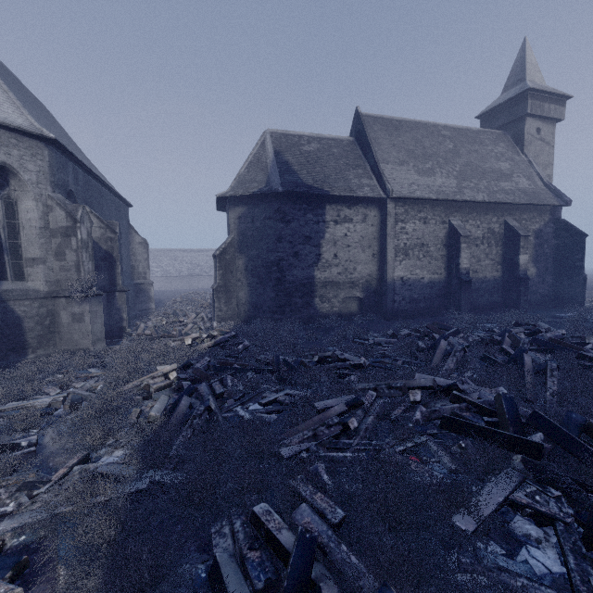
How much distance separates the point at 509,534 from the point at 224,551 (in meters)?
3.07

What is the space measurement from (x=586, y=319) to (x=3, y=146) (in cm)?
2503

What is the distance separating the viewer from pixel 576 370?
695 centimetres

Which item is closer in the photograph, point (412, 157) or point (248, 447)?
point (248, 447)

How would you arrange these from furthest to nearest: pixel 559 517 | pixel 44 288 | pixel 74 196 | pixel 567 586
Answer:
pixel 74 196, pixel 44 288, pixel 559 517, pixel 567 586

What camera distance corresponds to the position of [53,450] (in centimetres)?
498

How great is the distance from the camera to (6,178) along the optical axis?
371 inches

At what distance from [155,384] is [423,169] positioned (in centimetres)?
1883

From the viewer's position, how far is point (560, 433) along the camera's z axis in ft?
13.7

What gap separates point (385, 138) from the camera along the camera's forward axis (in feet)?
62.1

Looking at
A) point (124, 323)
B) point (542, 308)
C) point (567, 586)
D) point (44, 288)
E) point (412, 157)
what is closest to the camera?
point (567, 586)

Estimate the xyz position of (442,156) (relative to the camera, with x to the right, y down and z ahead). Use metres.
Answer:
(9.57, -9.21, 19.45)

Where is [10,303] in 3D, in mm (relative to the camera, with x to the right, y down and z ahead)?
(-8880, 216, 9211)

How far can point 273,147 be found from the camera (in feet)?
56.7

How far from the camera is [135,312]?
65.2 feet

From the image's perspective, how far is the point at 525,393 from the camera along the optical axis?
6.18 metres

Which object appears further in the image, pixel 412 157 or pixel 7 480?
pixel 412 157

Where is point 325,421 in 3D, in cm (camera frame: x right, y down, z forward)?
(48, 205, 488)

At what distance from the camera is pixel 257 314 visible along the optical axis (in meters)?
16.7

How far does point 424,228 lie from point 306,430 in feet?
51.5

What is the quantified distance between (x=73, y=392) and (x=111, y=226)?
8.78 m

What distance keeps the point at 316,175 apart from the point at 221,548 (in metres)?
16.4

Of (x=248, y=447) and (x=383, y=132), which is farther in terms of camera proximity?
(x=383, y=132)
